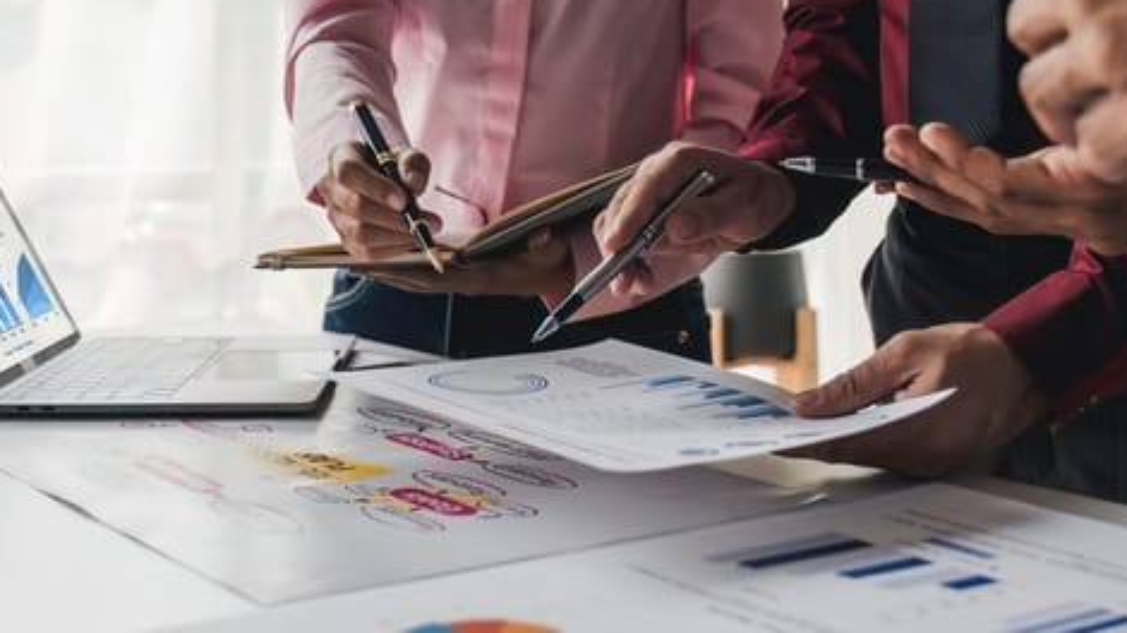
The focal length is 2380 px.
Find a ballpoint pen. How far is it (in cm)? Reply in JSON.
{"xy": [622, 257], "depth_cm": 131.0}
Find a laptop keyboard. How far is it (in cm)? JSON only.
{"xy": [116, 372], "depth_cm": 142.4}
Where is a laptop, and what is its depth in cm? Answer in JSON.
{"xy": [17, 293], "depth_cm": 146.9}
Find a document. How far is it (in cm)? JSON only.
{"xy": [344, 497], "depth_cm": 113.7}
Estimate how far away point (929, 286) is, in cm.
143.1
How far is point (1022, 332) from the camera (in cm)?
121.8
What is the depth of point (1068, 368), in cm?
121.7
